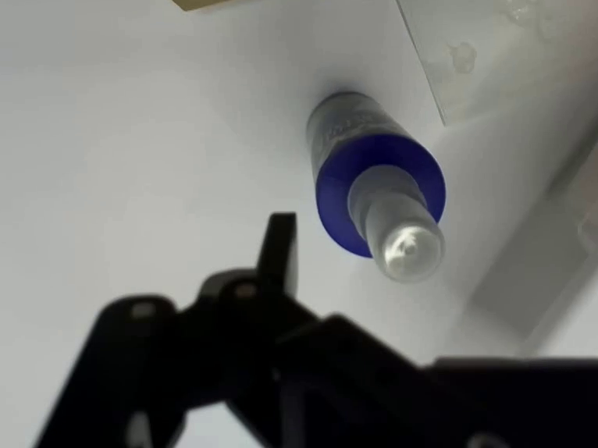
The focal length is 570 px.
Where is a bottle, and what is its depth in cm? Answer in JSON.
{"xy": [377, 172], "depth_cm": 21.2}
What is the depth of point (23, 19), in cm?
32.7
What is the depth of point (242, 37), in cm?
34.0
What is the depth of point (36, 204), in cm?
35.5
